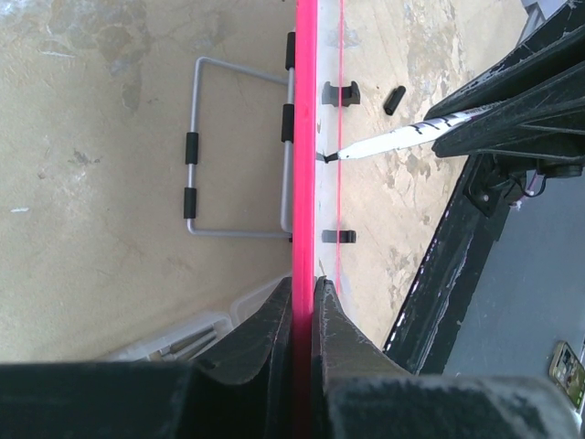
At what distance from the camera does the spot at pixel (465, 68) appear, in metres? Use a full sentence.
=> In this image, the depth of the spot at pixel (465, 68) is roughly 0.551 m.
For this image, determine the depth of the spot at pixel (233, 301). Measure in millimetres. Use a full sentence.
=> In this image, the depth of the spot at pixel (233, 301) is roughly 365 mm.
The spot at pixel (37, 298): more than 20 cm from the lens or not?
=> Yes
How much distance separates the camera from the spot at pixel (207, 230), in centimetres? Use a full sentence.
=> The distance from the camera to the spot at pixel (207, 230) is 35.3 cm.
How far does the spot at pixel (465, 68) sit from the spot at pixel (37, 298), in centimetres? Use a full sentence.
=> Taking depth into account, the spot at pixel (37, 298) and the spot at pixel (465, 68) are 57.5 cm apart.
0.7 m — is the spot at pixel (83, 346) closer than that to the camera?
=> Yes
